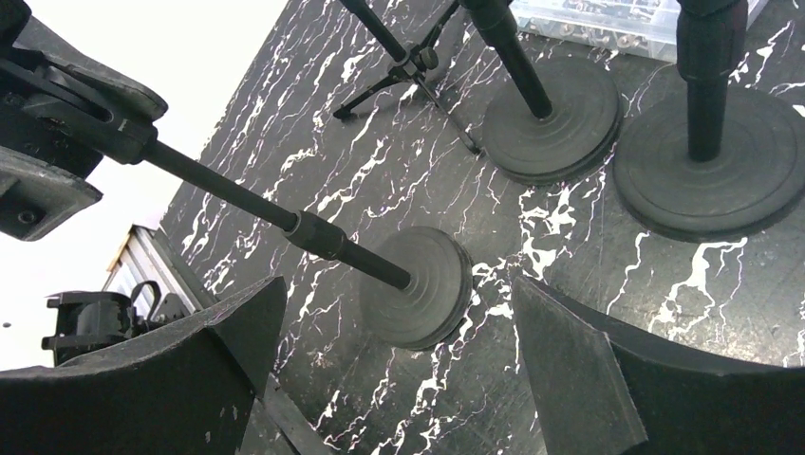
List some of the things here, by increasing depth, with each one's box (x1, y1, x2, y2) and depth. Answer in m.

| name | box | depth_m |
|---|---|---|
| black round-base stand | [613, 88, 805, 242] | 0.246 |
| clear plastic organizer box | [510, 0, 768, 63] | 0.307 |
| black round-base stand | [481, 58, 624, 185] | 0.316 |
| black round-base stand | [359, 227, 473, 350] | 0.343 |
| black tripod | [333, 0, 480, 155] | 0.412 |

